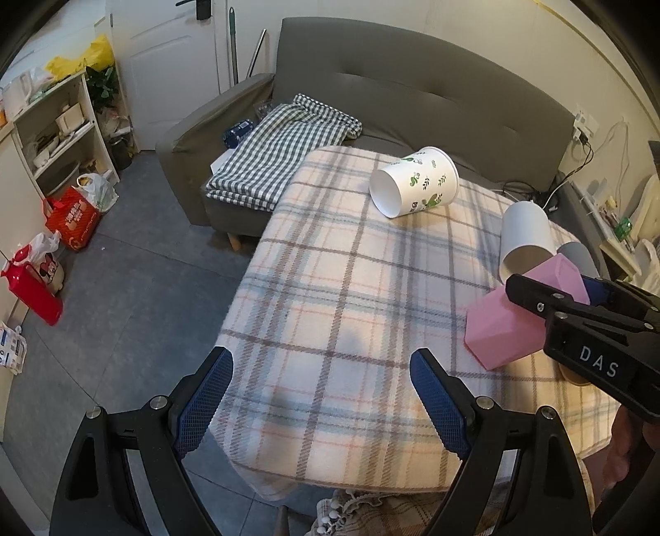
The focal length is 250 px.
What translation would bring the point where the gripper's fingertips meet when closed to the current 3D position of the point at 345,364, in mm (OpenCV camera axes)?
(17, 22, 39)

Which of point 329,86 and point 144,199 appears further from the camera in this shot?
point 144,199

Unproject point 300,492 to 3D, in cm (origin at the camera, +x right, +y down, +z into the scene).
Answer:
(-5.2, 53.1, 48.0)

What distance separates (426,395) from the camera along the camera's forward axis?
3.57 inches

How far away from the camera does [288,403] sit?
0.498 ft

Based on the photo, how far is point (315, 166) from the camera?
297 mm

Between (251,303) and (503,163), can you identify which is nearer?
(251,303)

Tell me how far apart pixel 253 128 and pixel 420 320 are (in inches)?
29.89

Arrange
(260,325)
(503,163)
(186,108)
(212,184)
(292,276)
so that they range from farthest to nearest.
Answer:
1. (186,108)
2. (503,163)
3. (212,184)
4. (292,276)
5. (260,325)

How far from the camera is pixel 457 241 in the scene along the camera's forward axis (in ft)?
0.816

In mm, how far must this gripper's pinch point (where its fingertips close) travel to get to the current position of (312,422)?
58

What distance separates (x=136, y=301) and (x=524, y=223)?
1013mm

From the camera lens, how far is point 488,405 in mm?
66

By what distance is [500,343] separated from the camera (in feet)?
0.485

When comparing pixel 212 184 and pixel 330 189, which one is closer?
pixel 330 189

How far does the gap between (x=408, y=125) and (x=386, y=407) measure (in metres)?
0.884

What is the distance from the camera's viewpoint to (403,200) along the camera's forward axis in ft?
0.717

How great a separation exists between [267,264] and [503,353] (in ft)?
0.667

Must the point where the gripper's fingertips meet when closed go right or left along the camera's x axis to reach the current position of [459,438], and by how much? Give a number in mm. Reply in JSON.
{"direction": "right", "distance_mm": 45}

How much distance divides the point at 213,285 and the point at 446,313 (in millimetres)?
739

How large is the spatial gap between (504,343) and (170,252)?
100.0cm

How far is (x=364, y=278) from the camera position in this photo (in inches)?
8.27

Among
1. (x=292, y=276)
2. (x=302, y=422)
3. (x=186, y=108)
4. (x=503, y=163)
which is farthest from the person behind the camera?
(x=186, y=108)

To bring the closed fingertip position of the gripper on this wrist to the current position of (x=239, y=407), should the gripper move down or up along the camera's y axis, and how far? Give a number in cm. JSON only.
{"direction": "down", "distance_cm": 4.8}

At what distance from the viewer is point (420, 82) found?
591mm

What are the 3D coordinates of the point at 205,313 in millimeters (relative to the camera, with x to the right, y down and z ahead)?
(-358, 96, 725)

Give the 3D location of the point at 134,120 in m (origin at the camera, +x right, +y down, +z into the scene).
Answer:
(-1.213, -1.059, 1.053)
